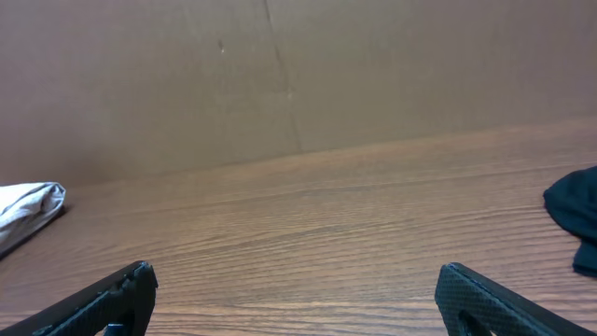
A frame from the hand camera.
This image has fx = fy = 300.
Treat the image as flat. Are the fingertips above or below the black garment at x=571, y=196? below
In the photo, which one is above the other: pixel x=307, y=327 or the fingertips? the fingertips
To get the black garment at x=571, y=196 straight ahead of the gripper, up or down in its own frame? down
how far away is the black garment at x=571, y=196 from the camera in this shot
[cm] 34.4
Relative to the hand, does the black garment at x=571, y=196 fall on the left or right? right
